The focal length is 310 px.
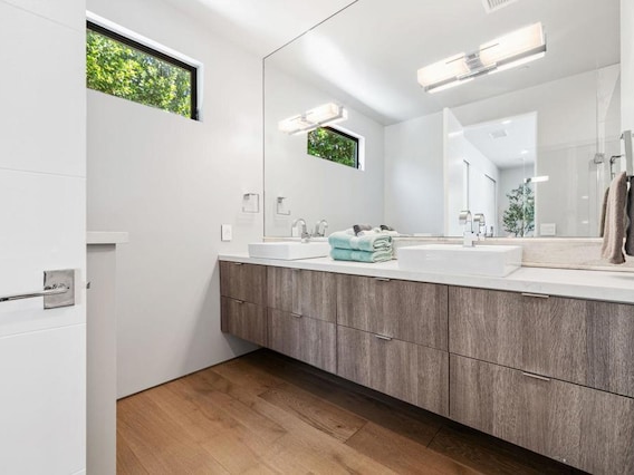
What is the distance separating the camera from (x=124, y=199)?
73.9 inches

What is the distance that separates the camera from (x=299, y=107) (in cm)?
263

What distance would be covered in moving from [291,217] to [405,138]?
3.75 ft

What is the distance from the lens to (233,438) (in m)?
1.51

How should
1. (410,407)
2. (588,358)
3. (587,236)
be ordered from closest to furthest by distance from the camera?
1. (588,358)
2. (587,236)
3. (410,407)

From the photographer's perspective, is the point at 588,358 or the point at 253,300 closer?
the point at 588,358

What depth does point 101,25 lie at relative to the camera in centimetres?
184

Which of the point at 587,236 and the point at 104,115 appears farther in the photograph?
the point at 104,115

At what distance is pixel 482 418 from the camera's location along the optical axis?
1.18 m

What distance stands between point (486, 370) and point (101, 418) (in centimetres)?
138

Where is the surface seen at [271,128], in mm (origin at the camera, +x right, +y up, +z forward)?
(-394, 951, 2697)

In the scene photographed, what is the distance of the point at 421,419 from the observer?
1.65m

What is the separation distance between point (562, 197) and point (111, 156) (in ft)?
7.97

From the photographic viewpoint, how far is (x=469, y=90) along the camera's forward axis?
1.75 metres

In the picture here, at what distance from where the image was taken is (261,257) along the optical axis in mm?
2116

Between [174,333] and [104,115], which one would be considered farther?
[174,333]

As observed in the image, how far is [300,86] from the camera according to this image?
2.62m

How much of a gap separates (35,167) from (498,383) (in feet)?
5.26

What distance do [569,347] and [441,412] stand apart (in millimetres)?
560

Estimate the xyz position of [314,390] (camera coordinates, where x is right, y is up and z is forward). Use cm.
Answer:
(-2, -98, 197)

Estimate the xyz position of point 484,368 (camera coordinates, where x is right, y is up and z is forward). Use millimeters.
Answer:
(641, -501, 1171)

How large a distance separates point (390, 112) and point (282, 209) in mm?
1167

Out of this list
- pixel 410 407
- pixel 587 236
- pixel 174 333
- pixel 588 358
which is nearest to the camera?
pixel 588 358
